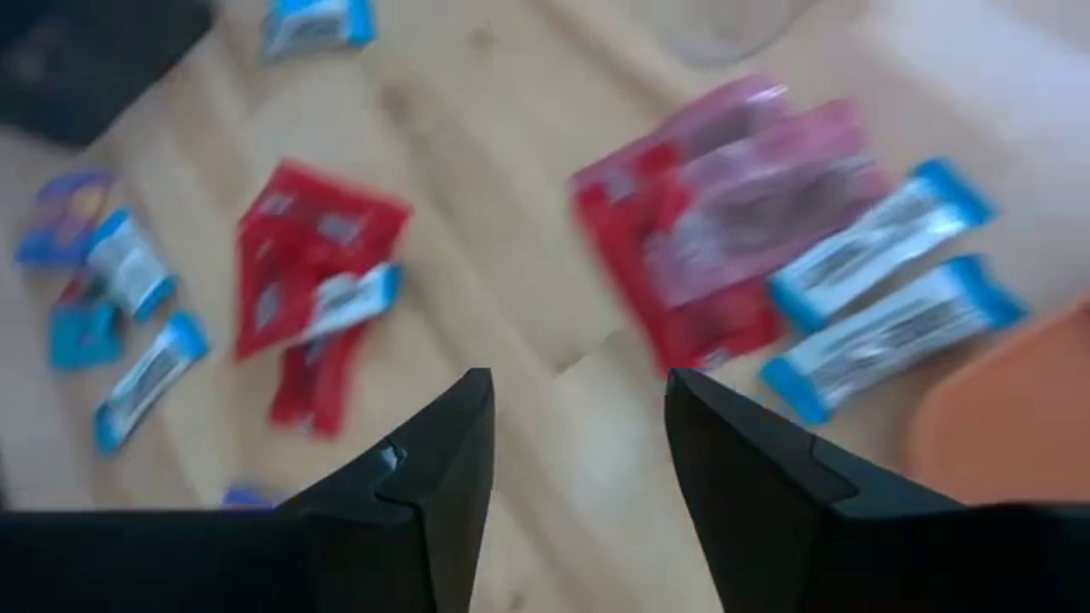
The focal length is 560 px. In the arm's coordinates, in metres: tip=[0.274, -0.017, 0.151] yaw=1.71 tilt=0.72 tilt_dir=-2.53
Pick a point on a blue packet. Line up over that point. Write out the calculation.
Blue packet: at (951, 307)
Where the gripper would land: (694, 429)
Gap right in the image ≈ 0.103 m
Gap up in the image ≈ 0.045 m
Image right, in the arm's axes = (cos(yaw), sin(yaw)) = (cos(1.71), sin(1.71)) = (-0.139, 0.990)
Image up, in the arm's axes = (-sin(yaw), cos(yaw)) = (-0.990, -0.139)
Move = gap right * image right + gap up * image up = 0.103 * (-0.139, 0.990) + 0.045 * (-0.990, -0.139) = (-0.059, 0.096) m
Goal = tip + move = (0.274, -0.017) + (-0.059, 0.096) = (0.215, 0.079) m
Distance to move = sqrt((-0.059)^2 + 0.096^2) = 0.113 m
Lined up to begin with (within 0.02 m)? 0.113 >= 0.02, so no
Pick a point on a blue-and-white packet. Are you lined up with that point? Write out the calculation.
Blue-and-white packet: at (937, 206)
Where the gripper would land: (694, 429)
Gap right in the image ≈ 0.105 m
Gap up in the image ≈ 0.088 m
Image right, in the arm's axes = (cos(yaw), sin(yaw)) = (cos(1.71), sin(1.71)) = (-0.139, 0.990)
Image up, in the arm's axes = (-sin(yaw), cos(yaw)) = (-0.990, -0.139)
Move = gap right * image right + gap up * image up = 0.105 * (-0.139, 0.990) + 0.088 * (-0.990, -0.139) = (-0.102, 0.092) m
Goal = tip + move = (0.274, -0.017) + (-0.102, 0.092) = (0.172, 0.075) m
Distance to move = sqrt((-0.102)^2 + 0.092^2) = 0.137 m
Lined up (within 0.02 m)? 0.137 >= 0.02, so no
